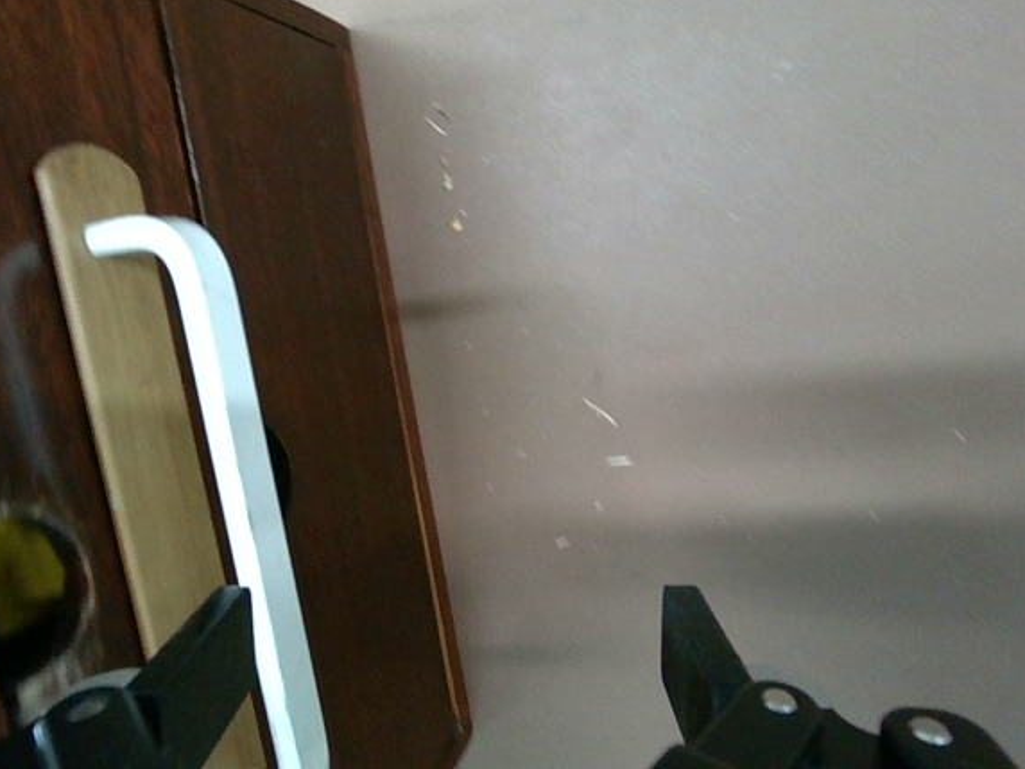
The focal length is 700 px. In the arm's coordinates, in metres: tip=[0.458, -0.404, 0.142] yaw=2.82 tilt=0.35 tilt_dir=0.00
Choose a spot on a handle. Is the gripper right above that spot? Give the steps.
Handle: at (196, 262)
Spot straight below the gripper: (591, 425)
Error right in the picture ≈ -0.062 m
Error up in the picture ≈ 0.083 m
Picture right, in the arm's axes = (cos(yaw), sin(yaw)) = (cos(2.82), sin(2.82)) = (-0.949, 0.316)
Picture up, in the arm's axes = (-sin(yaw), cos(yaw)) = (-0.316, -0.949)
Move = error right * picture right + error up * picture up = -0.062 * (-0.949, 0.316) + 0.083 * (-0.316, -0.949) = (0.033, -0.098) m
New position = tip + move = (0.458, -0.404) + (0.033, -0.098) = (0.491, -0.502) m
Distance to move = sqrt(0.033^2 + (-0.098)^2) = 0.103 m
Lined up (within 0.02 m)? 0.103 >= 0.02, so no
